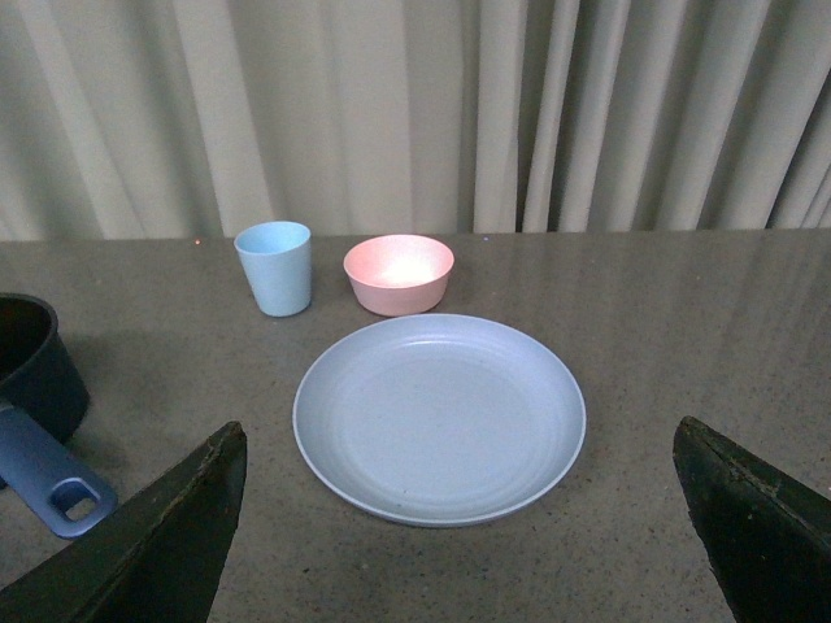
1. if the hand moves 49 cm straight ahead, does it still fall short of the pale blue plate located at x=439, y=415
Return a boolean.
False
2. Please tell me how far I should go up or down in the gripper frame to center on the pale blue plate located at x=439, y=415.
Down by 20.9 cm
